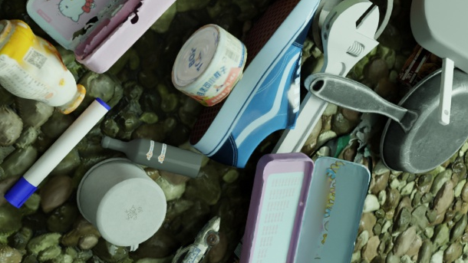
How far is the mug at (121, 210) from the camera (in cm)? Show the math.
Edges: (89, 168), (153, 235)
Real span ≈ 10.4 cm
Span in pixels = sqrt((153 - 89)^2 + (235 - 168)^2) = 93 px
Focal length ≈ 700 px
Distance from the camera = focal length * real span / span in pixels = 700 * 10.4 / 93 = 78.3 cm
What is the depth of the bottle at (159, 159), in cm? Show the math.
Edges: (101, 140), (201, 167)
Real span ≈ 11.8 cm
Span in pixels = sqrt((201 - 101)^2 + (167 - 140)^2) = 104 px
Distance from the camera = focal length * real span / span in pixels = 700 * 11.8 / 104 = 79.4 cm
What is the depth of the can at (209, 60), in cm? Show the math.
Edges: (230, 33), (188, 96)
Real span ≈ 8.6 cm
Span in pixels = sqrt((230 - 188)^2 + (96 - 33)^2) = 76 px
Distance from the camera = focal length * real span / span in pixels = 700 * 8.6 / 76 = 79.2 cm
